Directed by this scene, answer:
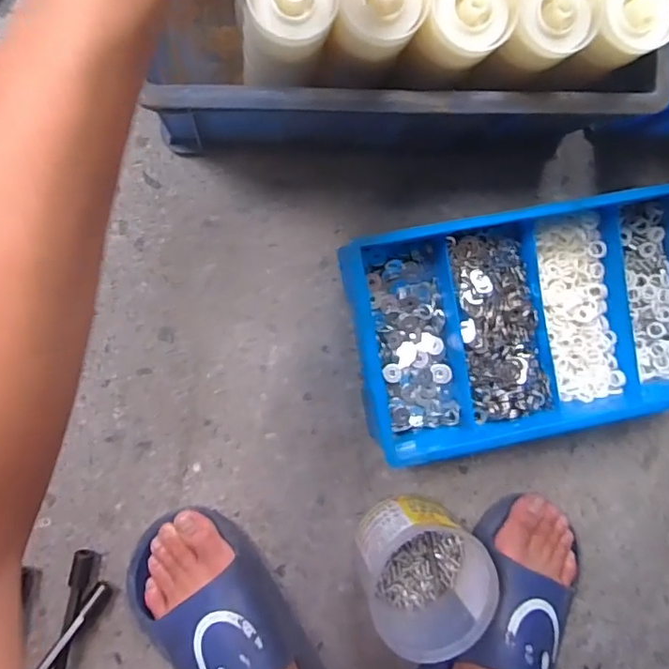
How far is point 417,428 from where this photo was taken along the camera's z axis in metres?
0.526

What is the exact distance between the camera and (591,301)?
537 mm

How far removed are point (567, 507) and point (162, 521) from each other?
0.413 m

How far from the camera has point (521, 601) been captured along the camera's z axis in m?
0.528

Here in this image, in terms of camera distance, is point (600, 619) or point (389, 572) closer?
point (389, 572)

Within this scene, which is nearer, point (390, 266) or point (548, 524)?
point (390, 266)

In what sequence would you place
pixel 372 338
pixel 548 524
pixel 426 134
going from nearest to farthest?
pixel 372 338 < pixel 426 134 < pixel 548 524

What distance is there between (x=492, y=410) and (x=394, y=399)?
9.0cm

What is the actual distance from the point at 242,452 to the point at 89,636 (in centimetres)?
22.8

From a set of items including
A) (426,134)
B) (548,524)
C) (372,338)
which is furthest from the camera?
(548,524)

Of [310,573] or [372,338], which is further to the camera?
[310,573]

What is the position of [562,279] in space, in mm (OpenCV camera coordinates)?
(218, -54, 530)

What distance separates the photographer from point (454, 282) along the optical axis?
50.5cm

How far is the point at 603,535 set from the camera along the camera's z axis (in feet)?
1.993

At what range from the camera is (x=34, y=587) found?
51.3 centimetres

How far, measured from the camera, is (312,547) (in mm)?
555

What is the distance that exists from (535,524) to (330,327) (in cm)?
28.1

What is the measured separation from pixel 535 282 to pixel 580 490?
0.243m

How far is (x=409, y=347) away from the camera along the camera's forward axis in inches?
20.53

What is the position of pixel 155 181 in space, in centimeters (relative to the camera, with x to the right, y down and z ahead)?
(-16.8, -14.3, 49.7)

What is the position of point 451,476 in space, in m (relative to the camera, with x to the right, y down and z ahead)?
(0.119, 0.144, 0.570)

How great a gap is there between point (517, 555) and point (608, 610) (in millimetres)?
159

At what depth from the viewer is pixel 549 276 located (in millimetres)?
525
